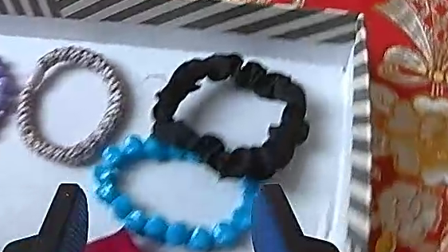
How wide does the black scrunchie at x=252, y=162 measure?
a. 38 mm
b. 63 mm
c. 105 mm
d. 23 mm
b
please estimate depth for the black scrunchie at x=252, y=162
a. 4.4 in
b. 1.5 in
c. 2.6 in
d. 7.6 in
d
